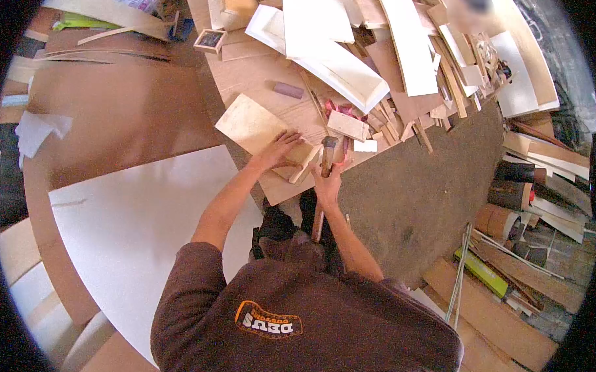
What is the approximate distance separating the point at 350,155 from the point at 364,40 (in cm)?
46.4

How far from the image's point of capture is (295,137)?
642mm

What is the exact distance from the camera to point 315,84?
2.172 ft

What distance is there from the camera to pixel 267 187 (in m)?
0.687

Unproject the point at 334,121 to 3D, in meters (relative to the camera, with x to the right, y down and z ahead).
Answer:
(0.129, -0.228, 0.677)

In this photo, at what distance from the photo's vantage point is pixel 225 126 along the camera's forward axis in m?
0.620

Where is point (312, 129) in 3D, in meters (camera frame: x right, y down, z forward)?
(0.051, -0.196, 0.684)

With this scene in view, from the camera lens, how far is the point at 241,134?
625mm

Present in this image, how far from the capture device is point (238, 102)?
0.618m

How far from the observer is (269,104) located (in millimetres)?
659

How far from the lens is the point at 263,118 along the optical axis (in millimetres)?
631

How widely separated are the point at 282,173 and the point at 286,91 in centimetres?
29.4

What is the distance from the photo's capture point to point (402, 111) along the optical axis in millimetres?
696

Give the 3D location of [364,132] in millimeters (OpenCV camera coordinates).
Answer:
(238, -191, 679)
